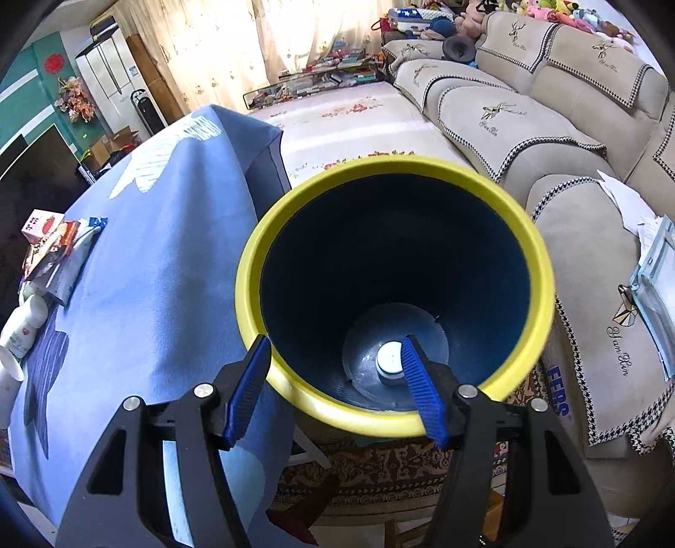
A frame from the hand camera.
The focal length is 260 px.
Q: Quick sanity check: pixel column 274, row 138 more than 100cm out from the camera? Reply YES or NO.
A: NO
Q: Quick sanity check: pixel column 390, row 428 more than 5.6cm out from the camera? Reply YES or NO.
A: YES
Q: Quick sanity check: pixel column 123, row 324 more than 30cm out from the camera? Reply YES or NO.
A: NO
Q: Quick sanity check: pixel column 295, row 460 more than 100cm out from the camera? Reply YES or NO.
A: NO
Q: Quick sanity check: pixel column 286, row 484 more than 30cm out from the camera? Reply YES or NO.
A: YES
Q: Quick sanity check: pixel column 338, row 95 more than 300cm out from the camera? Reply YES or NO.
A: NO
